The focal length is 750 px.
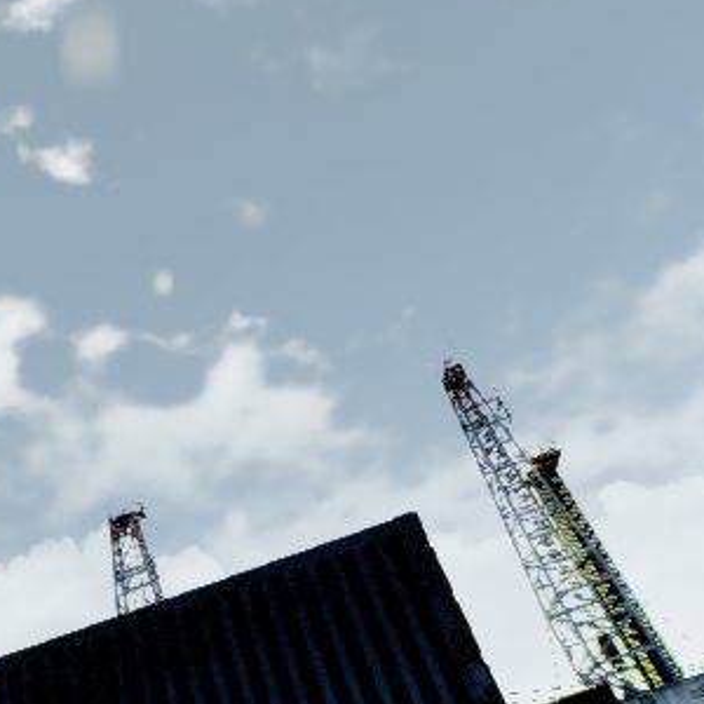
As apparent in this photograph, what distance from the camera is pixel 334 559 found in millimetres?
9249

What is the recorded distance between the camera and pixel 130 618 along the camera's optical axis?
8.97 metres

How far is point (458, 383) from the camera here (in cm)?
6529

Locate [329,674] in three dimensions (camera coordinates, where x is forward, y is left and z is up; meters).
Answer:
(8.48, 0.31, -3.71)

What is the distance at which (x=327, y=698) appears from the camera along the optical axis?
834cm

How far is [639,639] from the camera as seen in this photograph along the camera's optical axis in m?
52.7

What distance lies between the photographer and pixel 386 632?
8.71 meters

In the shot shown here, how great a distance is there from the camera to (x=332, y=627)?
878 centimetres

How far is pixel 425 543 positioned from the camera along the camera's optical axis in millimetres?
9249

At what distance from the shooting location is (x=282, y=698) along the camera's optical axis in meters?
8.36
